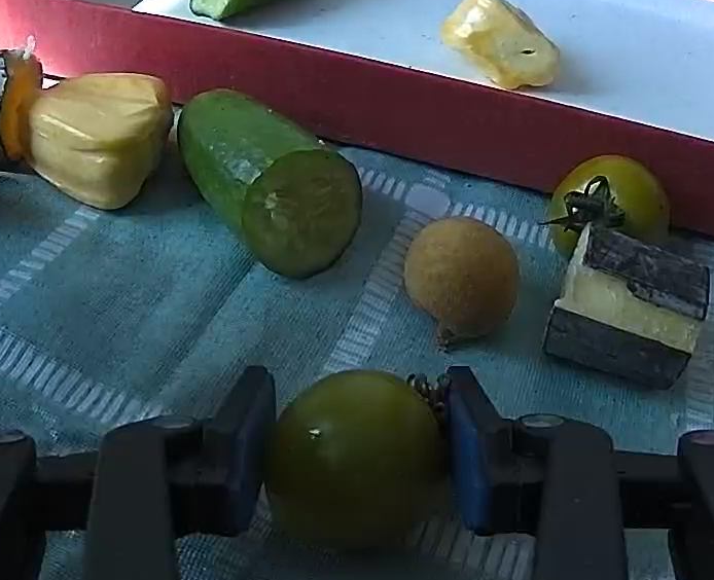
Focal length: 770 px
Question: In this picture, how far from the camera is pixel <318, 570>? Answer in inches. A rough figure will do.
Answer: 6 inches from the camera.

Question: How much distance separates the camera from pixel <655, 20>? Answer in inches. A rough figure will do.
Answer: Its depth is about 14 inches.

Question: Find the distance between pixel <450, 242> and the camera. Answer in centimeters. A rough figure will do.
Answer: 19 centimeters from the camera.

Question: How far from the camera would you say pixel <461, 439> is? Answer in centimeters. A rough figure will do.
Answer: It's 12 centimeters away.

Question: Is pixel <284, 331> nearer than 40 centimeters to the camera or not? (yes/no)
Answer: Yes.

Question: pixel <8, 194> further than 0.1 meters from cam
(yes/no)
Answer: Yes.

